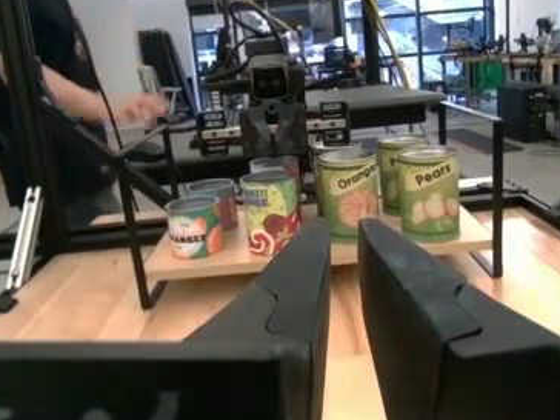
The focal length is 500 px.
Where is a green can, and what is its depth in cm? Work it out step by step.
Position in the image: (430, 163)
Edge pixels: (400, 194), (457, 194)
Size in pixels = 457 - 400 = 57 px
Actual size ≈ 6.3 cm
Distance = focal length * actual size / size in pixels = 500 * 6.3 / 57 = 55.3 cm
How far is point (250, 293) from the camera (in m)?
0.07
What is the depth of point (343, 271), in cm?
61.3
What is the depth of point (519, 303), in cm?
50.8
